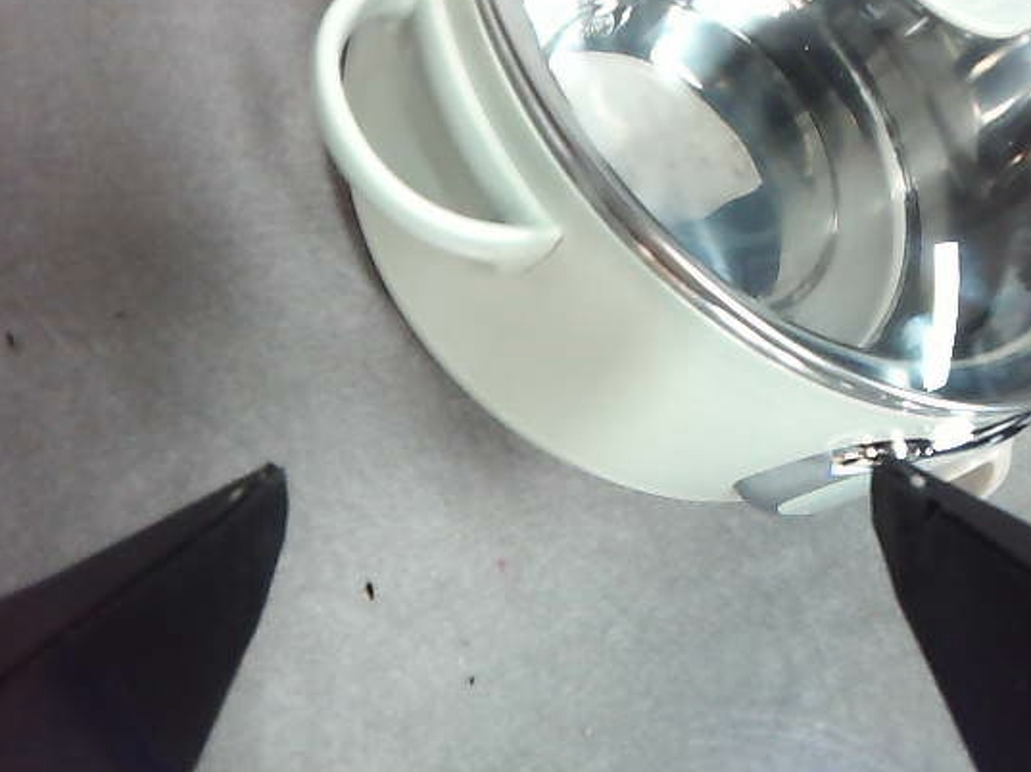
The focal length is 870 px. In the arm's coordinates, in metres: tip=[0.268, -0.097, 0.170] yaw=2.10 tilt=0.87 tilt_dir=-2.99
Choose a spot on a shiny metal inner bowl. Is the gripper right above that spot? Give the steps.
Shiny metal inner bowl: at (757, 175)
Spot straight below the gripper: (368, 603)
Offset right in the image ≈ 0.145 m
Offset up in the image ≈ 0.181 m
Image right, in the arm's axes = (cos(yaw), sin(yaw)) = (cos(2.10), sin(2.10)) = (-0.505, 0.863)
Image up, in the arm's axes = (-sin(yaw), cos(yaw)) = (-0.863, -0.505)
Move = offset right × image right + offset up × image up = 0.145 × (-0.505, 0.863) + 0.181 × (-0.863, -0.505) = (-0.229, 0.034) m
Target = tip + move = (0.268, -0.097) + (-0.229, 0.034) = (0.039, -0.063) m
Distance to move = √((-0.229)² + 0.034²) = 0.232 m
Lined up (within 0.02 m)? 0.232 ≥ 0.02, so no
